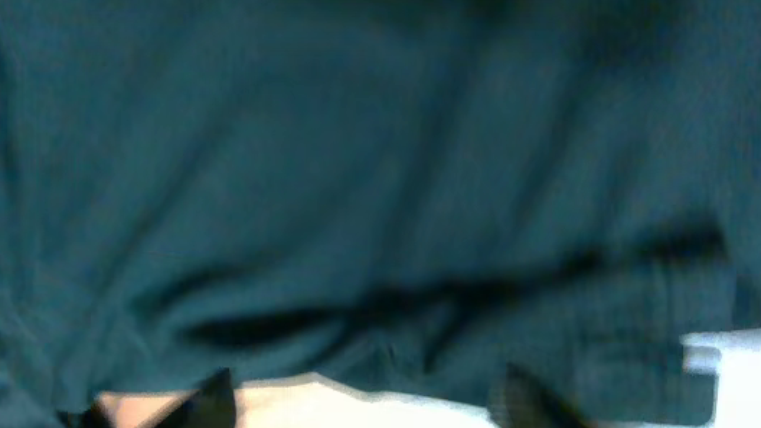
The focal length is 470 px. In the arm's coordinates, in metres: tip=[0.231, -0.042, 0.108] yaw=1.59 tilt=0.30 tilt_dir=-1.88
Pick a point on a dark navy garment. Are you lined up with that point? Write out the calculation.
Dark navy garment: pixel (401, 182)
Where the gripper would land: (442, 225)
Offset right in the image ≈ -0.019 m
Offset up in the image ≈ 0.018 m
Image right, in the arm's axes = (cos(yaw), sin(yaw)) = (cos(1.59), sin(1.59)) = (-0.019, 1.000)
Image up, in the arm's axes = (-sin(yaw), cos(yaw)) = (-1.000, -0.019)
Move = offset right · image right + offset up · image up = -0.019 · (-0.019, 1.000) + 0.018 · (-1.000, -0.019) = (-0.018, -0.019) m
Target = tip + move = (0.231, -0.042) + (-0.018, -0.019) = (0.213, -0.061) m
Distance to move = √((-0.018)² + (-0.019)²) = 0.026 m
Lined up (within 0.02 m)? 0.026 ≥ 0.02, so no
